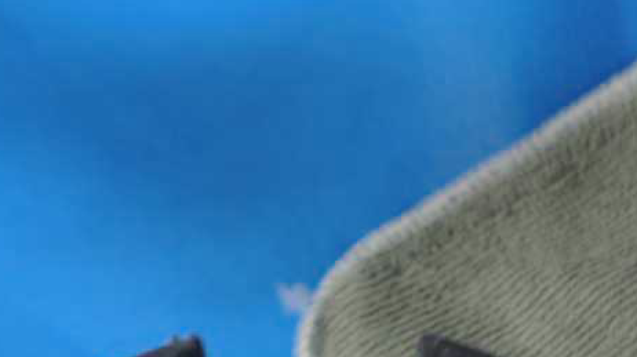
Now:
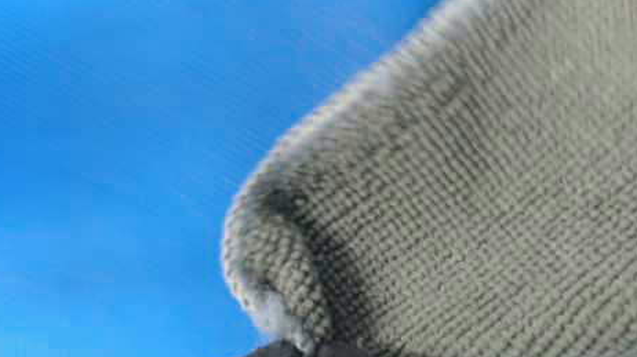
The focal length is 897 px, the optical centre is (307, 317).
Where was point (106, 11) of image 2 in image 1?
[270, 63]
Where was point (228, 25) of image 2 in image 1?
[364, 85]
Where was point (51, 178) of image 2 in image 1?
[201, 184]
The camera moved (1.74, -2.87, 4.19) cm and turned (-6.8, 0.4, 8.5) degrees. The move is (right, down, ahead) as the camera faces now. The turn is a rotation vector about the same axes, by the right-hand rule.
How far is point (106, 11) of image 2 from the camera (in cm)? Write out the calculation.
In image 1: (270, 63)
Lens distortion: small
With the camera's turn undone = (270, 63) rotated by (6.8, -0.4, -8.5) degrees = (215, -47)
Parallax in x = 215 − 106 = 109 px
Pixels from centre = 215 − 307 = -92 px
Depth = (focal length × move right − pixels from centre × move ahead) / parallax = (897 × 1.74 − (-92) × 4.19) / 109 = (1560.78 − (-385.48)) / 109 = 1946.26 / 109 = 17.9 cm
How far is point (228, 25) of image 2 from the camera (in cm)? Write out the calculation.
In image 1: (364, 85)
Lens distortion: small
With the camera's turn undone = (364, 85) rotated by (6.8, -0.4, -8.5) degrees = (315, -38)
Parallax in x = 315 − 228 = 87 px
Pixels from centre = 315 − 307 = 8 px
Depth = (focal length × move right − pixels from centre × move ahead) / parallax = (897 × 1.74 − 8 × 4.19) / 87 = (1560.78 − 33.52) / 87 = 1527.26 / 87 = 17.6 cm
